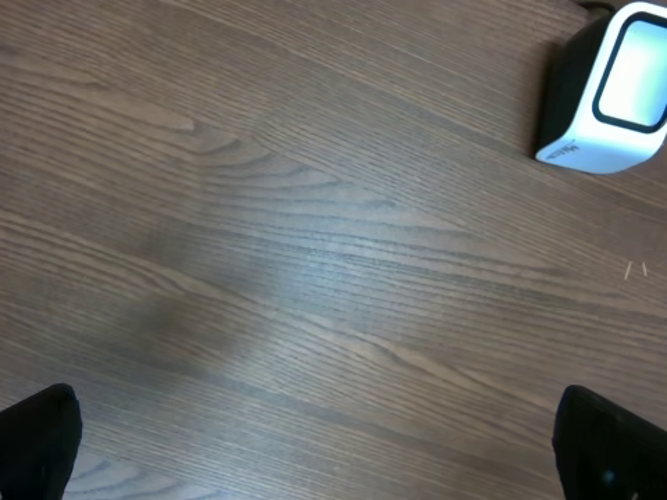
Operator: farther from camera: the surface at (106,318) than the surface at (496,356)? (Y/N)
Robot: N
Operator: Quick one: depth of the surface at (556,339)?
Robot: 442 mm
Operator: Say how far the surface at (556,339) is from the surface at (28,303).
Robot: 467 mm
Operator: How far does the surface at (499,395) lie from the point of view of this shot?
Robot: 428 mm
